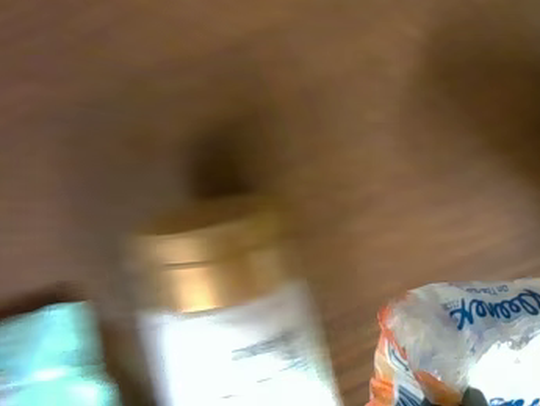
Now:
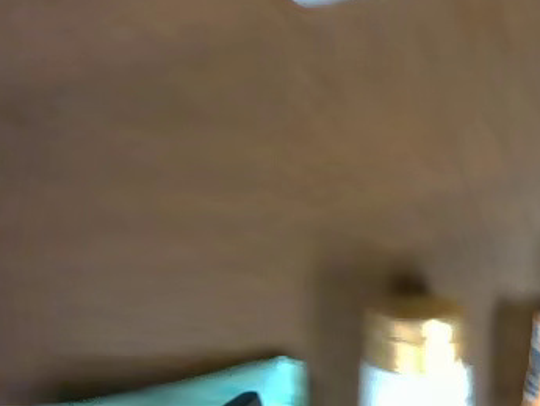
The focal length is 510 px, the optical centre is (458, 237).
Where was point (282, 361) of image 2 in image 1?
[51, 310]
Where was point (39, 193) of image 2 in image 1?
out of view
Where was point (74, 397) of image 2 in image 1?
out of view
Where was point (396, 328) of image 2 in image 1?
[153, 247]
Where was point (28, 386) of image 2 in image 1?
out of view
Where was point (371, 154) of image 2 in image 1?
out of view
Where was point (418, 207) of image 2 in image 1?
[202, 65]
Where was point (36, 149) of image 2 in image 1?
out of view
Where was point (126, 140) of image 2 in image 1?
out of view
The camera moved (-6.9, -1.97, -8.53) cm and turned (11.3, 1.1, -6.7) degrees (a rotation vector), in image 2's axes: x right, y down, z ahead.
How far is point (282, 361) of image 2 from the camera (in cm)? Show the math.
Match in image 1: (51, 310)
Lens distortion: too large to triangulate
Depth ~ 26.4 cm
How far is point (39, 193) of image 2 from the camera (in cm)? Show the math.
Match in image 1: out of view, so can't triangulate
Depth ~ 24.5 cm
